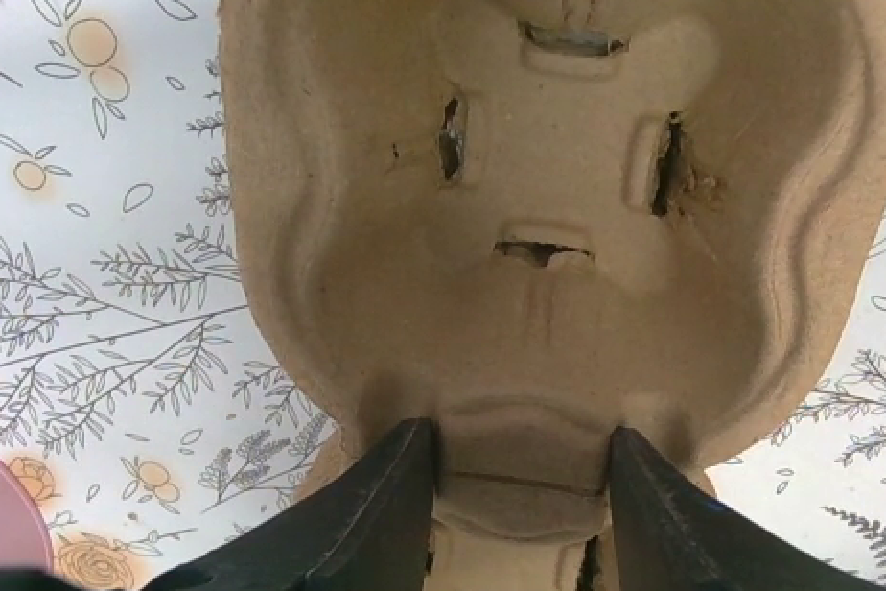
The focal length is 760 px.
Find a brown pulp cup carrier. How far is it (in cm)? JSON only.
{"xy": [566, 137], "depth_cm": 15.8}
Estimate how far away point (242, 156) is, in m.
0.12
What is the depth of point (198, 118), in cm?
19.2
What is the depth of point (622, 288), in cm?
16.4
